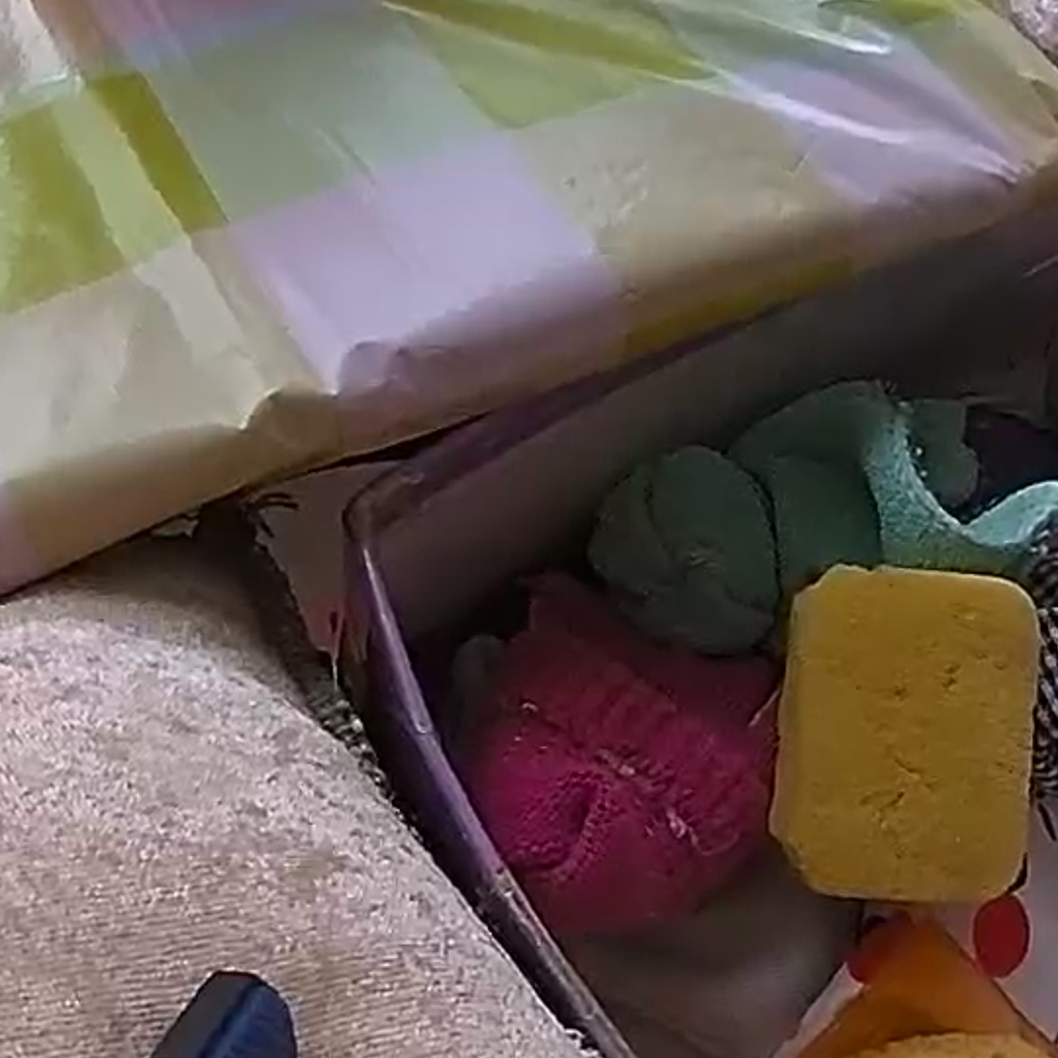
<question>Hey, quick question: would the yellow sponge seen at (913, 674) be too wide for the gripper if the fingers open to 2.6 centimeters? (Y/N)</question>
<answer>Y</answer>
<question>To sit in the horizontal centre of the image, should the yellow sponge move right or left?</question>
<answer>left</answer>
